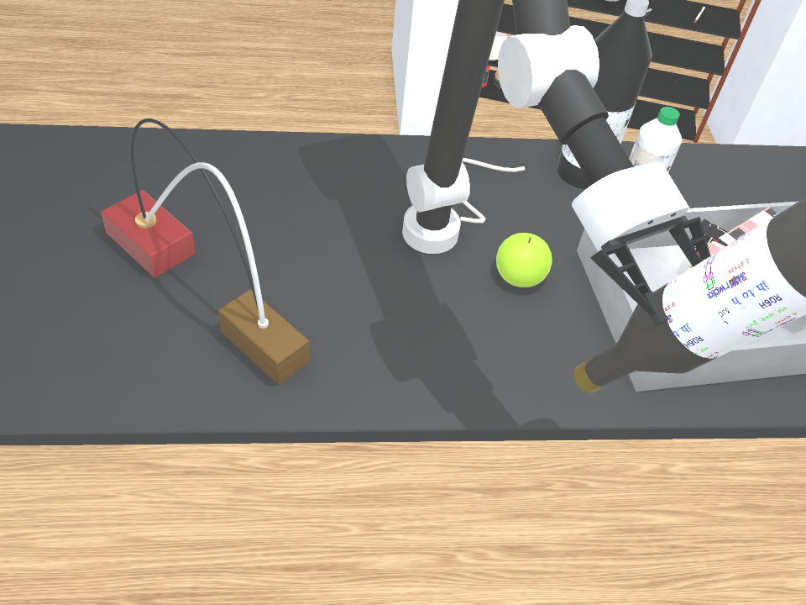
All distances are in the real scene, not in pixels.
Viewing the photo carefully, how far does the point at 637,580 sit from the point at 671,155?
1.037 metres

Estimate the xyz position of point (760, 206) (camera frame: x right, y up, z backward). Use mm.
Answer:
(541, 146, -1249)

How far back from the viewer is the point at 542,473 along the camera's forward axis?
6.630ft

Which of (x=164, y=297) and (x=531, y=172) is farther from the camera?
(x=531, y=172)

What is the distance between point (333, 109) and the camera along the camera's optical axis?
2.874m

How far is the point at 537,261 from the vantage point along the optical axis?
115.2 centimetres

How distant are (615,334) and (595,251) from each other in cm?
12.7

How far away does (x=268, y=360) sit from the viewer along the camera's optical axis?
103.6 cm

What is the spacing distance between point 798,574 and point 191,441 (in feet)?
5.060

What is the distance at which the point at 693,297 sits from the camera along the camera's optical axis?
0.668 m

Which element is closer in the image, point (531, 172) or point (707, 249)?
point (707, 249)

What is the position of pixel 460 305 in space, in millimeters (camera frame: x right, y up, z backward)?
(82, -4, -1171)

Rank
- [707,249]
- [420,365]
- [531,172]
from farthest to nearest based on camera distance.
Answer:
[531,172]
[420,365]
[707,249]

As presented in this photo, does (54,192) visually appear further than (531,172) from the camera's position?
No

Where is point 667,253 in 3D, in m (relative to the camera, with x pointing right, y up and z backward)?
(0.408, 0.076, -1.270)

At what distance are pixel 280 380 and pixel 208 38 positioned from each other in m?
2.377

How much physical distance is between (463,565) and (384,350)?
92.6 centimetres

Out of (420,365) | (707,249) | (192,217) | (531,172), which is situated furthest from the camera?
(531,172)

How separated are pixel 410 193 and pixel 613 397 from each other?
1.314 ft

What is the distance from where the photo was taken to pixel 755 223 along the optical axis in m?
1.194

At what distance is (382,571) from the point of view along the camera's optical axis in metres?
1.829

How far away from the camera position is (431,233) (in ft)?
3.969

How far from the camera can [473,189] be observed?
52.41 inches
